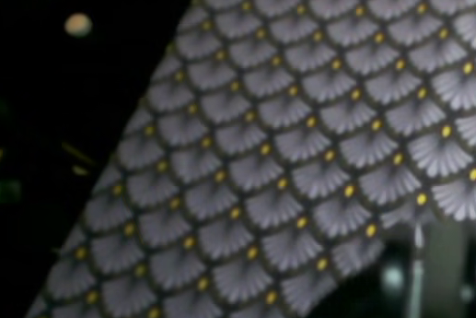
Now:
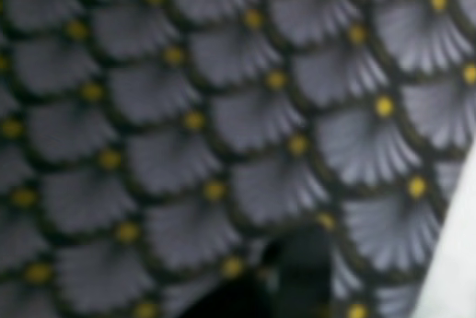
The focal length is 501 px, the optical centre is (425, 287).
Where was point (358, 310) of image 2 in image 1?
out of view
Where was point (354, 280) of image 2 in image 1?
out of view
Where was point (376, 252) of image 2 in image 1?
out of view
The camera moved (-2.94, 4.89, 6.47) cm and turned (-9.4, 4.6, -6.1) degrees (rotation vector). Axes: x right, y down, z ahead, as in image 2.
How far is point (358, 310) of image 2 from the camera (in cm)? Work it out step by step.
Match in image 1: out of view, so can't triangulate
Estimated depth ~ 13.5 cm
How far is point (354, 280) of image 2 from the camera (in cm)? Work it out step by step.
Match in image 1: out of view, so can't triangulate
Estimated depth ~ 13.7 cm
